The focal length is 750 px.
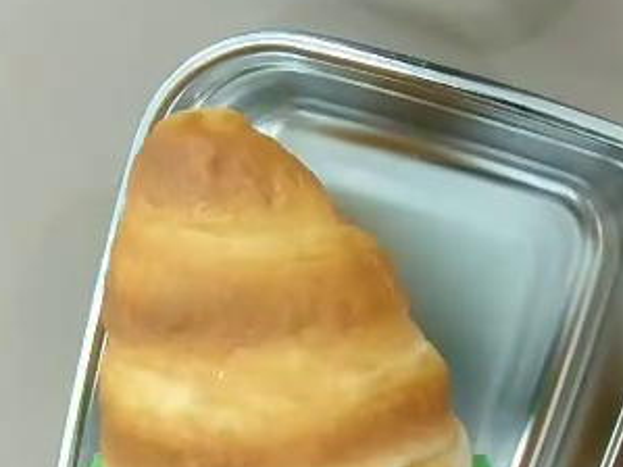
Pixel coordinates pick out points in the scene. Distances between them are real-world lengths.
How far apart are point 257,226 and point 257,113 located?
0.342ft

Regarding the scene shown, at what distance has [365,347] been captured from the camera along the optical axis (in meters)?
0.104

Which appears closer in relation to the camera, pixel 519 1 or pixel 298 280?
pixel 298 280

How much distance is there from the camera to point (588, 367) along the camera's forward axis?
0.198m

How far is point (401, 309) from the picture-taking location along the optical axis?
0.360ft

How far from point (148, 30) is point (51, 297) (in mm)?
86

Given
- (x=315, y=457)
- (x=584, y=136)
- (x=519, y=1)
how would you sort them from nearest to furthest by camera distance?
(x=315, y=457) → (x=584, y=136) → (x=519, y=1)

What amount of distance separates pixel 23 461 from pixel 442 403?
0.571ft

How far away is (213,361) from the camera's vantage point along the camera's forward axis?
10.0 cm

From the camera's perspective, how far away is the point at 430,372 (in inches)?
4.31

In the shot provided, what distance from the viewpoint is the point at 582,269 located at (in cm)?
19.6

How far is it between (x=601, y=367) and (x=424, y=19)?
10.6 centimetres

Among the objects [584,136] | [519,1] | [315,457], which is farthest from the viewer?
[519,1]

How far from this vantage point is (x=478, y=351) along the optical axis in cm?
20.5

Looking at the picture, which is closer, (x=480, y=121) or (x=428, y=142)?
(x=480, y=121)

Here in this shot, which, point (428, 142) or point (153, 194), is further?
point (428, 142)

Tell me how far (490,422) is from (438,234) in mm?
56

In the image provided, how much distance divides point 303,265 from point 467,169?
108 mm

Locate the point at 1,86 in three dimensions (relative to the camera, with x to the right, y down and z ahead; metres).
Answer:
(-0.096, -0.045, 0.216)

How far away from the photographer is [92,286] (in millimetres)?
220

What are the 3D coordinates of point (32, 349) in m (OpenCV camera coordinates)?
(-0.088, 0.037, 0.226)

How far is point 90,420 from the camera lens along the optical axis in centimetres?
17.5

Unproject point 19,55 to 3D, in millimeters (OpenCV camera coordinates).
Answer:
(-89, -54, 214)
